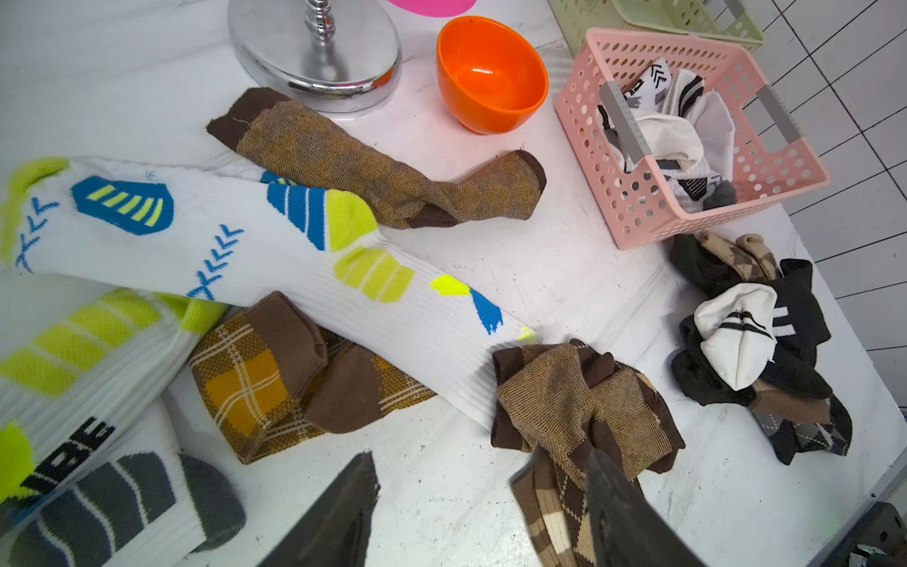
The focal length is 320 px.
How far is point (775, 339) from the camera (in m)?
0.30
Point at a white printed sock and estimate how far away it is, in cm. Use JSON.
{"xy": [181, 231], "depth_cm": 19.8}
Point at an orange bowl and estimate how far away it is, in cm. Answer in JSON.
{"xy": [492, 75], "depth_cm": 33.8}
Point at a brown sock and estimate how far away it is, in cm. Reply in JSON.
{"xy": [269, 128], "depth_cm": 22.5}
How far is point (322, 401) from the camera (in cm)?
17.7
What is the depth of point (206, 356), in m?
0.19
